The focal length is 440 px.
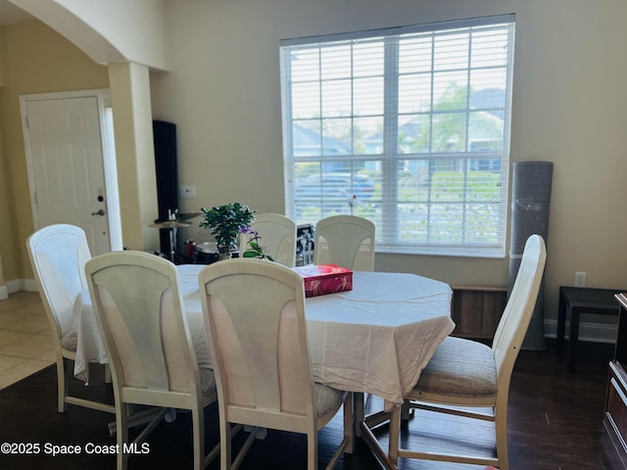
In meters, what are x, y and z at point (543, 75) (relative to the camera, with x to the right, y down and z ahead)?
(1.64, -1.14, 3.13)

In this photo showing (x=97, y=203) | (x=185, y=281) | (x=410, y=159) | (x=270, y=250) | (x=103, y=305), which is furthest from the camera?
(x=97, y=203)

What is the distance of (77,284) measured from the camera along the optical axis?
2521mm

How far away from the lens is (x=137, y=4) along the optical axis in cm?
366

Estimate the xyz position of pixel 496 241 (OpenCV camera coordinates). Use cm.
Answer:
(143, 5, 344)

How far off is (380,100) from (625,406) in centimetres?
259

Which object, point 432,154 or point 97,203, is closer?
point 432,154

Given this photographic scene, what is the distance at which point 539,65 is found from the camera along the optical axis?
313 centimetres

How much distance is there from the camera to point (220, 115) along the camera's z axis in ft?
13.0

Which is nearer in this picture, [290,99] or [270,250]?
[270,250]

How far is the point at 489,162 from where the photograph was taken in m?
3.37

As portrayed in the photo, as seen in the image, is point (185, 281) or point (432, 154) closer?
point (185, 281)

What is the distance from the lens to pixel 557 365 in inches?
115

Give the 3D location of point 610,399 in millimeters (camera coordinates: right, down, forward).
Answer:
(1476, 815, 2178)

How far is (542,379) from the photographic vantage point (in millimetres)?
2738

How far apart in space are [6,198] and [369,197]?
3.91 m

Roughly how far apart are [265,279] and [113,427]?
55.3 inches

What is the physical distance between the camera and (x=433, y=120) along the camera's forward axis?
136 inches

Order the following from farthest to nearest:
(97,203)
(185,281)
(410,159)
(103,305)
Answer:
(97,203) → (410,159) → (185,281) → (103,305)

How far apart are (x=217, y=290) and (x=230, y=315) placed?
0.11 metres

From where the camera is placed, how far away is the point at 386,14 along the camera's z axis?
3.41m

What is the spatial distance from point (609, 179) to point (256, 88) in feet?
9.31

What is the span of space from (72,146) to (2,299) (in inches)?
69.1
